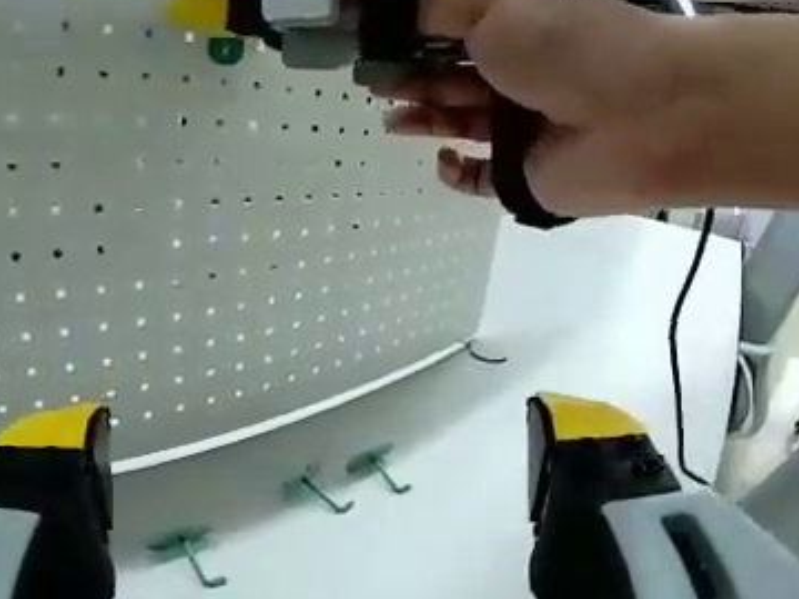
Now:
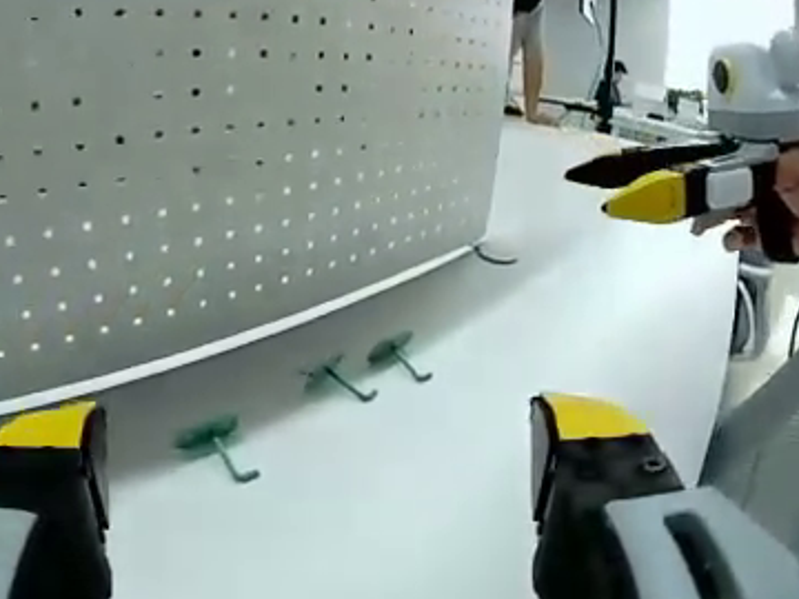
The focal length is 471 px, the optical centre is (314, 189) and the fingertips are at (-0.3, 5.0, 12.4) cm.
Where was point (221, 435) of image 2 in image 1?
[191, 540]
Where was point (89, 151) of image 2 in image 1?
[69, 218]
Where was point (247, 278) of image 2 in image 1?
[227, 355]
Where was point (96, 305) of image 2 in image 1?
[68, 373]
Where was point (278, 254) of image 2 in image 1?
[261, 332]
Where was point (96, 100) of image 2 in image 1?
[80, 165]
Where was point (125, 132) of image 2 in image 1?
[105, 201]
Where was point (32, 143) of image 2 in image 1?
[13, 203]
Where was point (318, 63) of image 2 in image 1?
[311, 136]
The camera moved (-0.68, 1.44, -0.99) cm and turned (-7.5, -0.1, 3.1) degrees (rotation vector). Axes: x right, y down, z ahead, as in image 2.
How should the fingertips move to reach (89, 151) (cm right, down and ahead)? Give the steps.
Same point in image 1: (69, 218)
Lens distortion: too large to triangulate
Estimated depth ≈ 25.8 cm
Right of the camera ≈ -13.4 cm
Down from the camera ≈ -2.2 cm
From the fingertips = (right, down, depth) - fingertips = (-13.4, -2.2, 25.8) - (-0.3, 5.0, 12.4) = (-13.1, -7.2, 13.4) cm
Between the fingers? no
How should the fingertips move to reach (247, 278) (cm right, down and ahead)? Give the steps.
Same point in image 1: (227, 355)
Lens distortion: too large to triangulate
Estimated depth ≈ 36.0 cm
Right of the camera ≈ -5.2 cm
Down from the camera ≈ 7.0 cm
From the fingertips = (right, down, depth) - fingertips = (-5.2, 7.0, 36.0) - (-0.3, 5.0, 12.4) = (-4.9, 2.0, 23.6) cm
Between the fingers? no
